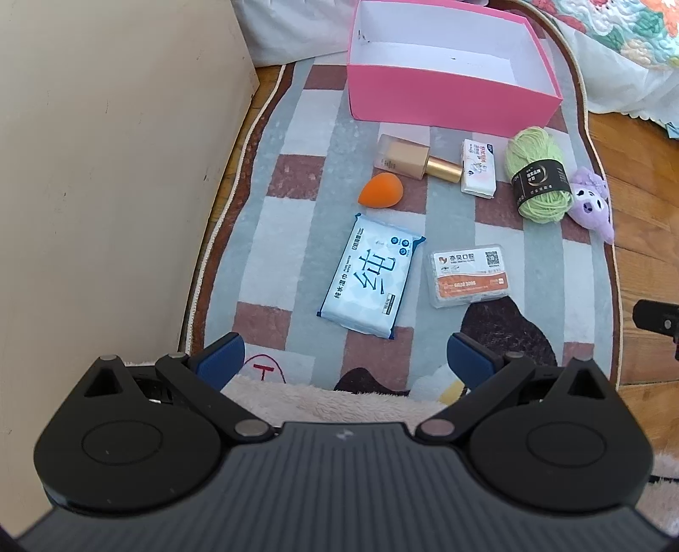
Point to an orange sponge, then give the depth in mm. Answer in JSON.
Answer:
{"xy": [379, 191], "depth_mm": 348}

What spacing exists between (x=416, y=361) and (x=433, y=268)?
0.099 metres

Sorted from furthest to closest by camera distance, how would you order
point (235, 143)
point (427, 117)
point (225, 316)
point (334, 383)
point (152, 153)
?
point (235, 143)
point (427, 117)
point (225, 316)
point (334, 383)
point (152, 153)

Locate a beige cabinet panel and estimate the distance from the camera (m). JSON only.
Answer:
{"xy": [106, 169], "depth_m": 0.199}

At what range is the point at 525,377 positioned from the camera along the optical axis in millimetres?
75

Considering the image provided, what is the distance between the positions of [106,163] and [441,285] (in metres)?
0.331

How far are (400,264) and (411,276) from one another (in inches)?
1.05

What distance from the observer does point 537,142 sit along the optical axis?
308mm

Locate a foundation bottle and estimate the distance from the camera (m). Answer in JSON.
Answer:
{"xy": [413, 159], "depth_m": 0.357}

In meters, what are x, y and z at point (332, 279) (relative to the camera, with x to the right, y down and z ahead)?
(-0.011, 0.020, 0.350)

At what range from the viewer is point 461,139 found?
400 millimetres

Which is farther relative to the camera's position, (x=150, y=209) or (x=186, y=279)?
(x=186, y=279)

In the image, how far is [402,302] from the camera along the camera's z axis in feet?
1.107

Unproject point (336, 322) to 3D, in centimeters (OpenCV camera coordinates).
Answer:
(-0.6, 6.3, 33.0)

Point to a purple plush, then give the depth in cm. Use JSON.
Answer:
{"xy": [590, 204], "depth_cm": 32.1}

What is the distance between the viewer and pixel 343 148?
1.326 ft

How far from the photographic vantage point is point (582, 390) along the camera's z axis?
7.0cm

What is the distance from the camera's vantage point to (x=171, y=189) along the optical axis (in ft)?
0.976

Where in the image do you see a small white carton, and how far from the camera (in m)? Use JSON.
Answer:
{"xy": [479, 173], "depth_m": 0.358}

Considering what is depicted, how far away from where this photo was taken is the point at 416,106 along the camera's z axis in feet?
1.215

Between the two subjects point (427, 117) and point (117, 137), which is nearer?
point (117, 137)

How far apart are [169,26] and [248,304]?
0.321m

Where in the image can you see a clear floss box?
(469, 275)
